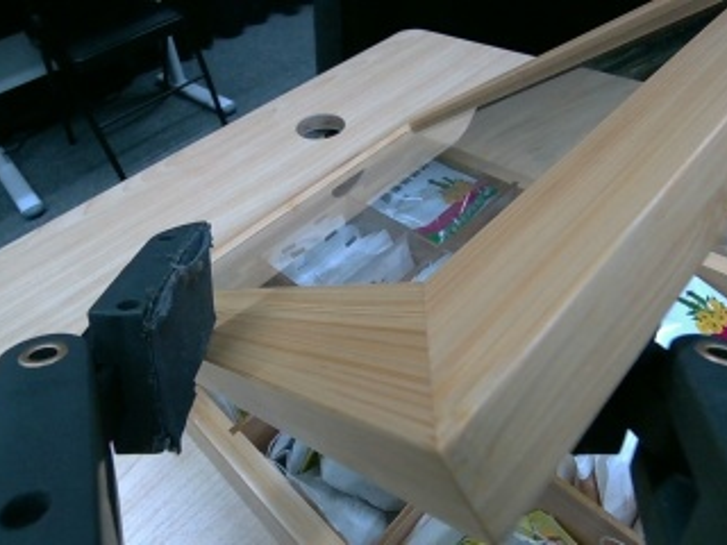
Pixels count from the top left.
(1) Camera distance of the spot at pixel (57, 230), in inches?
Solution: 15.8 inches.
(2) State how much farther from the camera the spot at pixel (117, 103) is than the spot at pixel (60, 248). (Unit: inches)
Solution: 62.8 inches.
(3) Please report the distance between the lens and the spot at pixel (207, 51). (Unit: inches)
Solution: 91.8 inches.
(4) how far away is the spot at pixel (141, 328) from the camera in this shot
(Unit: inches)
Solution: 2.9 inches.
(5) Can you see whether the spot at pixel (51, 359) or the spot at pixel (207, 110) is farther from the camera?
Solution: The spot at pixel (207, 110).
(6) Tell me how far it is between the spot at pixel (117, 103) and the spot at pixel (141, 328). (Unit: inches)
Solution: 89.6 inches.
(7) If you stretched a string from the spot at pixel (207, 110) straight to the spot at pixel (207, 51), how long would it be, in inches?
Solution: 24.4 inches.
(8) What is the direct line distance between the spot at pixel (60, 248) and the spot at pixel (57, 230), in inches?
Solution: 1.0 inches.
